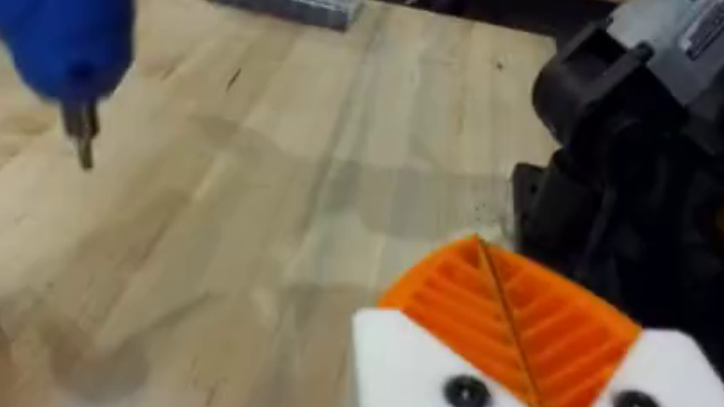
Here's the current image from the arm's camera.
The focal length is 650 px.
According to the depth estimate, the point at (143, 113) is 0.559 m from the camera.
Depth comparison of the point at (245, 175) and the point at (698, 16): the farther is the point at (245, 175).
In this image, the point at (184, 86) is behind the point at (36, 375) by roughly 0.294 m.
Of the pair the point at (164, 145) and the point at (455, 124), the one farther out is the point at (455, 124).
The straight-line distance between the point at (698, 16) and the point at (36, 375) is 0.418 m.
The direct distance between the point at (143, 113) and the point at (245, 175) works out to 0.123 m.
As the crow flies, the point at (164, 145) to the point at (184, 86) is 0.112 m.
